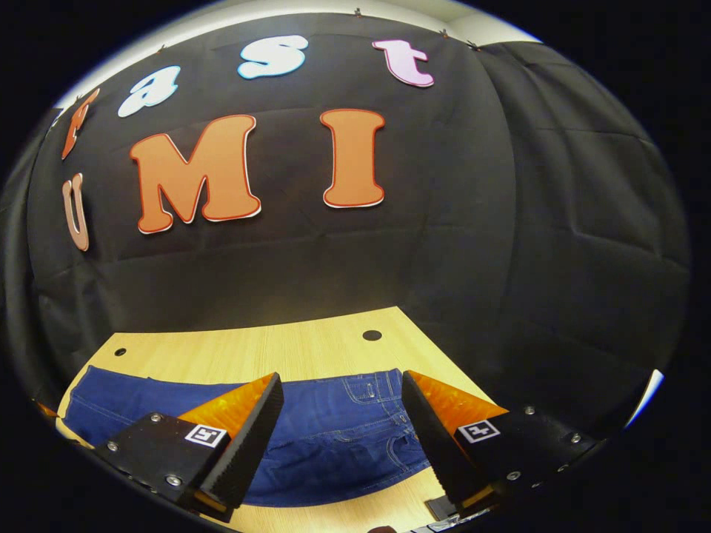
Operator: Let me know the depth of the spot at 341,337.
Robot: Roughly 601 mm.
Operator: Which is at less depth: the spot at 511,341 or the spot at 144,232?
Robot: The spot at 144,232.
Operator: camera to the spot at 406,132 distance pls
Robot: Roughly 545 mm.
Operator: Is it the spot at 190,283 or the spot at 175,178 that's closer to the camera?
Robot: The spot at 175,178.
Operator: How far does the spot at 341,337 sit from the spot at 144,232?
Robot: Roughly 620 mm.
Operator: Work out how far the spot at 369,176 is from the camera's viewpoint.
Robot: Roughly 559 mm.
Operator: What is the Euclidean distance between the spot at 406,132 and the spot at 369,176?
Robot: Roughly 193 mm.
